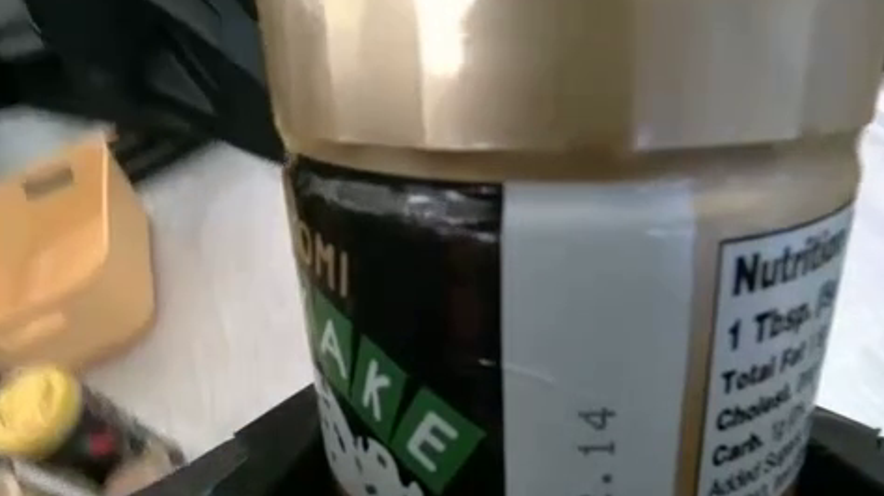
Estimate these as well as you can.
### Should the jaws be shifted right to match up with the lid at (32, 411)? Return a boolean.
false

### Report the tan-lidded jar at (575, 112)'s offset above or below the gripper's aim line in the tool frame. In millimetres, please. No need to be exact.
up 51 millimeters

